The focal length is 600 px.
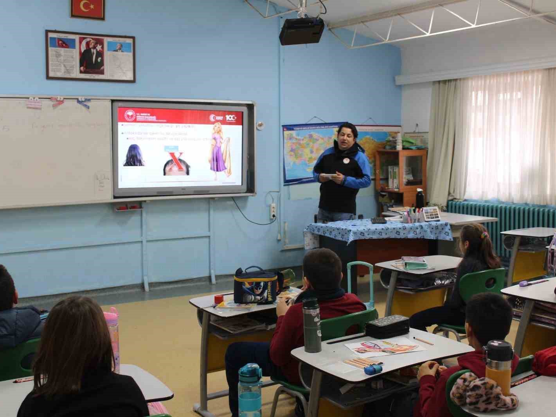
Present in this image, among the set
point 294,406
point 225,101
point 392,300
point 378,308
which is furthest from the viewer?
point 225,101

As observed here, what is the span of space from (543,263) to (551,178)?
4.43 feet

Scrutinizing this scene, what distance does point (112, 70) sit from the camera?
238 inches

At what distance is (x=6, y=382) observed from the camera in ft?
7.15

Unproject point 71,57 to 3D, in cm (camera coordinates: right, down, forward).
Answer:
(-201, -146, 583)

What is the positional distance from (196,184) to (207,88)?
1067 millimetres

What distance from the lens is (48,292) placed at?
5944 millimetres

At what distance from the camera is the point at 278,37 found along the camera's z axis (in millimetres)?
7106

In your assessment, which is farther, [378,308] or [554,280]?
[378,308]

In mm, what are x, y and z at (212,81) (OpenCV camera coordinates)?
(-726, -1410, 6689)

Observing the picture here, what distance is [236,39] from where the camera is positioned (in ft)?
22.4

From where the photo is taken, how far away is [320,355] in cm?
239

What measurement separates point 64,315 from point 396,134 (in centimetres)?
699

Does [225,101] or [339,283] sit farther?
[225,101]

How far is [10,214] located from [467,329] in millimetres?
4738

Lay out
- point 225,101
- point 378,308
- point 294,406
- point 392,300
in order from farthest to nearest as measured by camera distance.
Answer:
point 225,101 → point 378,308 → point 392,300 → point 294,406

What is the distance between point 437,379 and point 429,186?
613cm

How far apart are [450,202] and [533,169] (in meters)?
1.18

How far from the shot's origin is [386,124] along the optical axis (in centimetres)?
823

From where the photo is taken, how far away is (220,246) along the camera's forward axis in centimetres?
693

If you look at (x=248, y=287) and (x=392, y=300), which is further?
(x=392, y=300)

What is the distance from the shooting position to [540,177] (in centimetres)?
683

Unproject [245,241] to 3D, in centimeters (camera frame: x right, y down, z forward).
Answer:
(-38, 39, 710)
